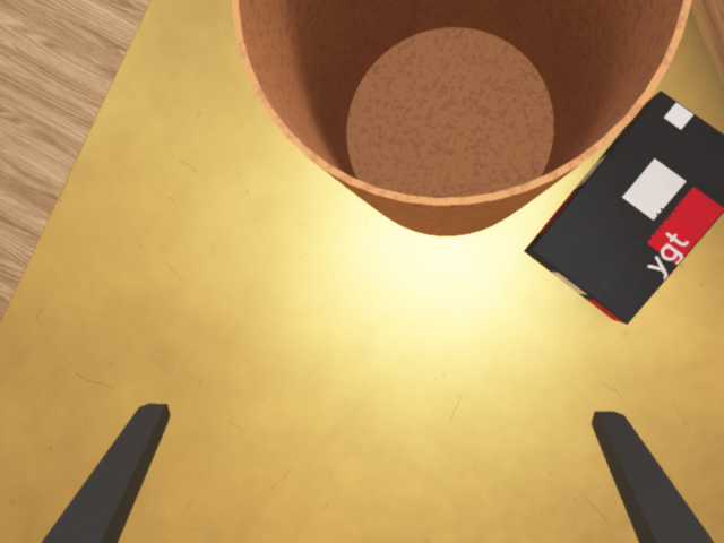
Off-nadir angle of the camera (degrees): 9 degrees
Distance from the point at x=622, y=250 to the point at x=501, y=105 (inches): 3.9 in
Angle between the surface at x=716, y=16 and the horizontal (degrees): 90 degrees
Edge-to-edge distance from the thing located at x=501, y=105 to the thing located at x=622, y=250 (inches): 0.6 in
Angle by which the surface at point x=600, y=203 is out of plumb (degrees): 90 degrees
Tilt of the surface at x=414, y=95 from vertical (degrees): 90 degrees
